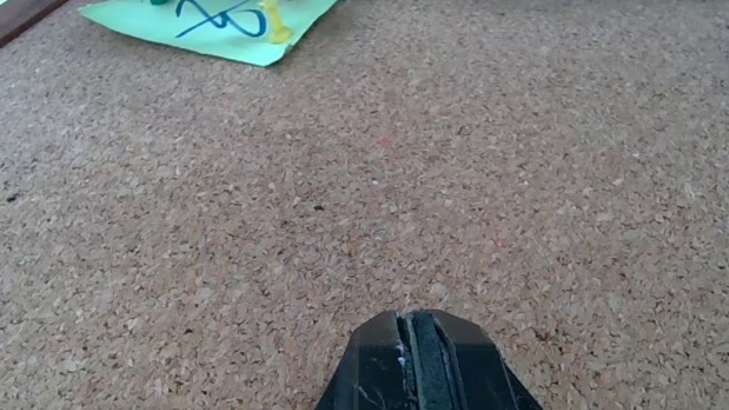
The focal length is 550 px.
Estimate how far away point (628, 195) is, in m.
0.132
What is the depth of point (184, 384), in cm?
10.6
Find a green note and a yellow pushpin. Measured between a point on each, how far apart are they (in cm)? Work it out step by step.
Green note: at (213, 15), depth ≈ 19.0 cm
Yellow pushpin: at (280, 31), depth ≈ 18.1 cm
Difference in the image plane ≈ 2.7 cm
Depth difference = 19.0 − 18.1 = 0.9 cm
Total distance = √(difference in the image plane² + depth difference²) = √(2.7² + 0.9²) = 2.8 cm
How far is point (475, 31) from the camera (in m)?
0.180
